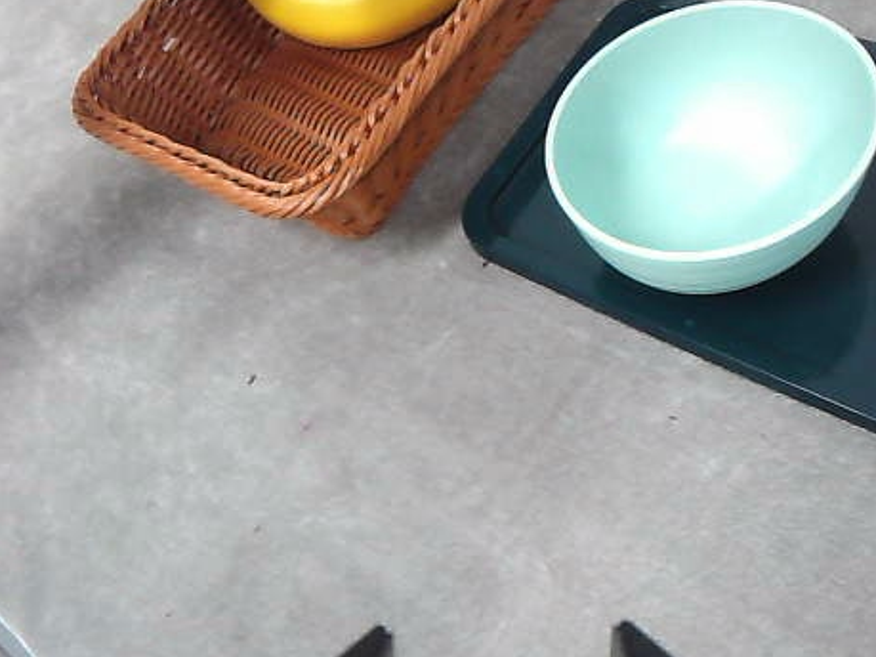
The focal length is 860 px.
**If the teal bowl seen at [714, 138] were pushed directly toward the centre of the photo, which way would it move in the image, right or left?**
left

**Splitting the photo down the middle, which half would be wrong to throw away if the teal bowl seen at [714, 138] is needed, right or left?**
right

